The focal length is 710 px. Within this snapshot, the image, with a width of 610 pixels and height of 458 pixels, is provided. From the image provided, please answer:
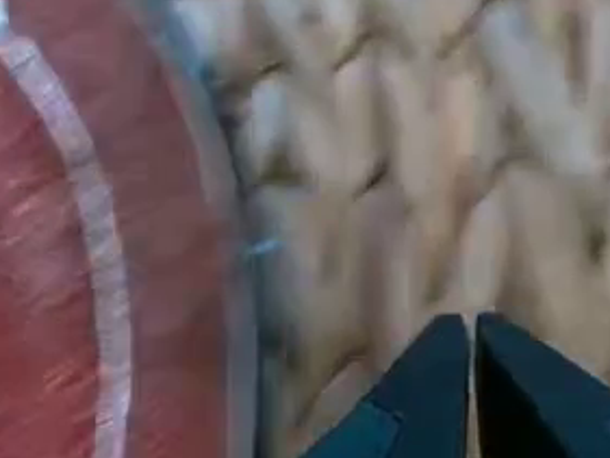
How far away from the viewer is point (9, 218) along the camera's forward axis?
0.15 m

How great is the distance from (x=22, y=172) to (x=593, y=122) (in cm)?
11.7

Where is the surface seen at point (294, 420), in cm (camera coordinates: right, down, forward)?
(-0.2, 3.7, 13.7)

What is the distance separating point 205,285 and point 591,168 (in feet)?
0.27

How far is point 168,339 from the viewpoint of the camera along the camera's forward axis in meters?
0.14

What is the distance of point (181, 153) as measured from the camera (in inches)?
5.66

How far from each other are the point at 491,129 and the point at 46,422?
0.10 m

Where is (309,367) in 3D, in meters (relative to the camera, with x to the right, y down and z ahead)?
(0.001, 0.028, 0.141)

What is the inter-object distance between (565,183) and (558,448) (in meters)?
0.09

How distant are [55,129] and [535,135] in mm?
98

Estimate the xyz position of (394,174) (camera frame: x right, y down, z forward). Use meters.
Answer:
(0.019, -0.011, 0.148)

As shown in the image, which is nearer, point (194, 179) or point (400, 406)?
point (400, 406)

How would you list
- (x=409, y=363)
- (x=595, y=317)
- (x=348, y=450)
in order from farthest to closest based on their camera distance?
(x=595, y=317) > (x=409, y=363) > (x=348, y=450)

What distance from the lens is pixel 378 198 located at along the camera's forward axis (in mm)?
148

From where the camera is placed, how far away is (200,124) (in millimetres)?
145

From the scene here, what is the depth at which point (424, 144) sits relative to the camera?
14.8 centimetres

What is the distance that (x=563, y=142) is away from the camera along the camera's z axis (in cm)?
14.2

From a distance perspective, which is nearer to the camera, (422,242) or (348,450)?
(348,450)

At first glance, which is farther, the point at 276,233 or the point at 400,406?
the point at 276,233

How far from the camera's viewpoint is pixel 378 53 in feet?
0.51

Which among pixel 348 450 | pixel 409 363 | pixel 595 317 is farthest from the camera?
pixel 595 317

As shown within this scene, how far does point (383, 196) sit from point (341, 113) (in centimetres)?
2.1

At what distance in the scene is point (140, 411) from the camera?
0.13 metres
